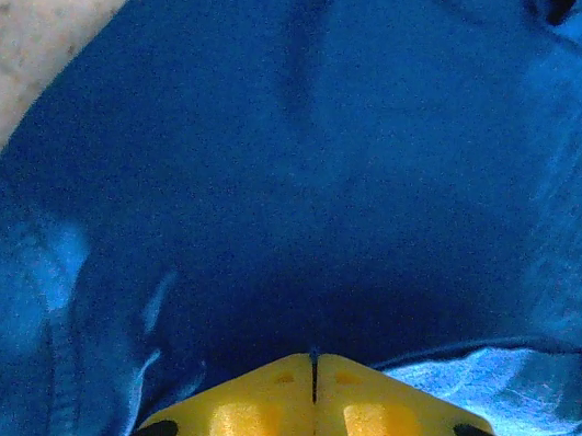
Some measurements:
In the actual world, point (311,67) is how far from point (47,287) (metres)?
~0.105 m

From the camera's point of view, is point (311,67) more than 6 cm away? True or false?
true

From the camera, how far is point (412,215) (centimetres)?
~17.5 cm

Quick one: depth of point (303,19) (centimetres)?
~13.3 cm

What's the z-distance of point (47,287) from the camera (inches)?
~5.0 in

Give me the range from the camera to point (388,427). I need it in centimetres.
~7.1 cm

